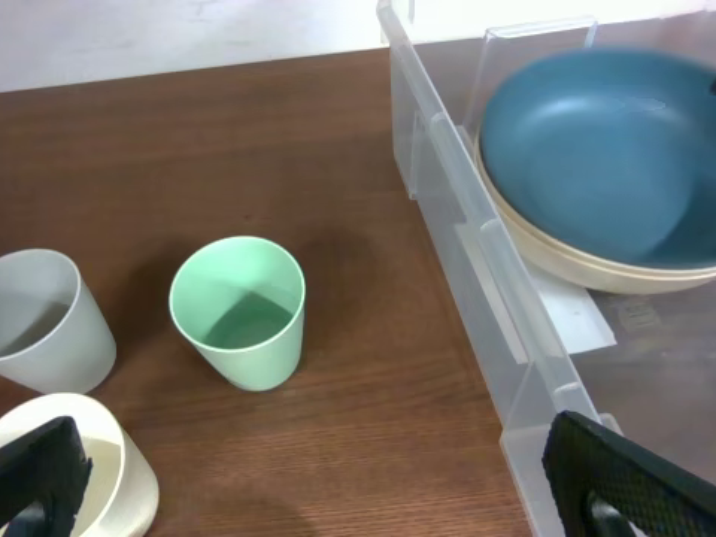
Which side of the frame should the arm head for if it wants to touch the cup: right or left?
left

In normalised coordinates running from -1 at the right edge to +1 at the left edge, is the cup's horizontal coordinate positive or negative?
positive

